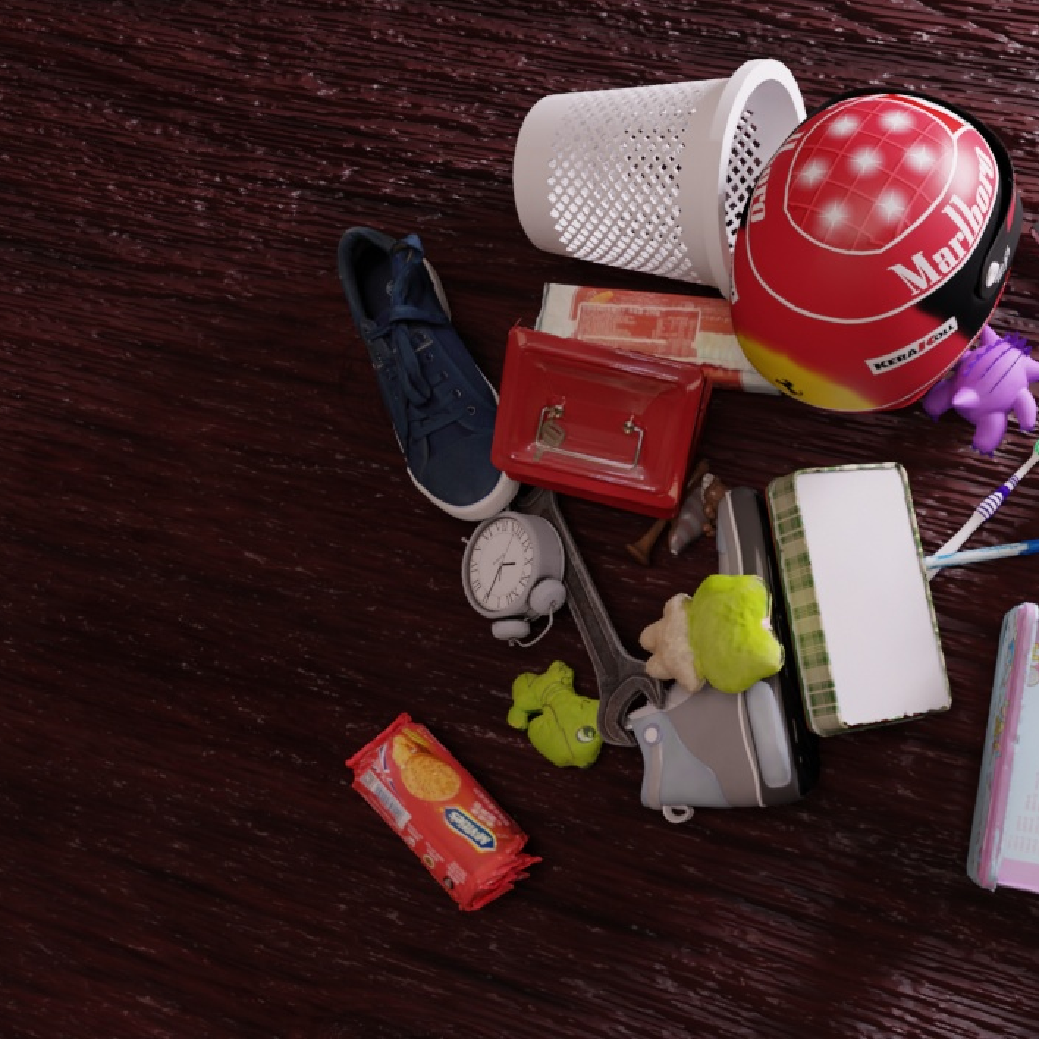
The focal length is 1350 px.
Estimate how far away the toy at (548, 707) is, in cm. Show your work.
Edge pixels: (558, 660), (558, 766)
Real span across the view ≈ 8.9 cm
Span in the image = 766 - 660 = 106 px
Distance from the camera = focal length * real span / span in the image = 1350 * 8.9 / 106 = 113.3 cm
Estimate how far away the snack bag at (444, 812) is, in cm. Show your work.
Edge pixels: (374, 738), (509, 890)
Real span across the view ≈ 16.7 cm
Span in the image = sqrt((509 - 374)^2 + (890 - 738)^2) = 203 px
Distance from the camera = focal length * real span / span in the image = 1350 * 16.7 / 203 = 111.1 cm
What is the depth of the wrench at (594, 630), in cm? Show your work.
Edge pixels: (535, 487), (631, 746)
Real span across the view ≈ 23.0 cm
Span in the image = sqrt((631 - 535)^2 + (746 - 487)^2) = 276 px
Distance from the camera = focal length * real span / span in the image = 1350 * 23.0 / 276 = 112.5 cm
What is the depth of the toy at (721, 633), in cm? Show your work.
Edge pixels: (639, 643), (780, 643)
Real span across the view ≈ 10.7 cm
Span in the image = 780 - 639 = 141 px
Distance from the camera = focal length * real span / span in the image = 1350 * 10.7 / 141 = 102.4 cm
